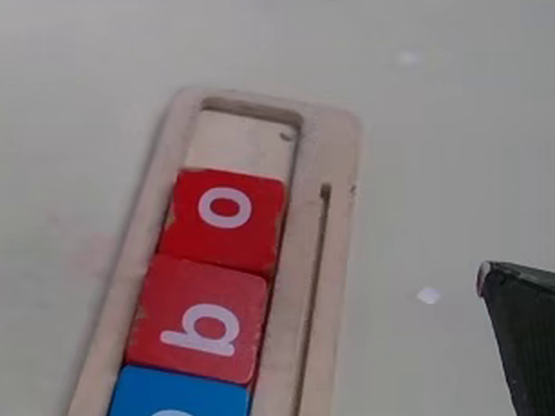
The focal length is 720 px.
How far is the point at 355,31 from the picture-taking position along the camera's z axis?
0.26 meters

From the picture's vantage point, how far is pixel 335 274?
192 millimetres

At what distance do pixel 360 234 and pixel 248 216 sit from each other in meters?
0.04

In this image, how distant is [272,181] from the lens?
197mm

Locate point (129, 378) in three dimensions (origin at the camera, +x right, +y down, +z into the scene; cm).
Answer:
(-3.4, 3.9, 16.0)

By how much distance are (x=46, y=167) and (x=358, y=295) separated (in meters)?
0.09

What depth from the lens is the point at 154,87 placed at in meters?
0.22

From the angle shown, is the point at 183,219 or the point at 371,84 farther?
the point at 371,84

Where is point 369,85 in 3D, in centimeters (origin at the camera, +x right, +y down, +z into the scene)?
(2.9, -4.0, 24.0)

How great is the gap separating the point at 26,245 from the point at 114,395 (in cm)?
5.2

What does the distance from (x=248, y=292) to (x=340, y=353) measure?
2.8 centimetres

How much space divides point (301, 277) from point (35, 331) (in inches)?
2.73

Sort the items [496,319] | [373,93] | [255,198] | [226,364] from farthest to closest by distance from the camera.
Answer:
1. [373,93]
2. [255,198]
3. [226,364]
4. [496,319]

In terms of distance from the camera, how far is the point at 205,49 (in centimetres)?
23.8

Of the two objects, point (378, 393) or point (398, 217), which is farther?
point (398, 217)

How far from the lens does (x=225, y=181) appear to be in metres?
0.20

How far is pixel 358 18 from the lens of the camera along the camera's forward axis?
0.26 metres

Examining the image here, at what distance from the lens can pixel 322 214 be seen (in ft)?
0.67

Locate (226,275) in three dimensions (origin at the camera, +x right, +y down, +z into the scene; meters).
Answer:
(-0.013, 0.017, 0.179)

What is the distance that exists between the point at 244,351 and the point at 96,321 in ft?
0.13

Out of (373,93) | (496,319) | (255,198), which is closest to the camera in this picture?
(496,319)

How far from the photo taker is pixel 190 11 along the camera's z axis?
0.25 meters

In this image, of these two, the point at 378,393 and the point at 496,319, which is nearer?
the point at 496,319
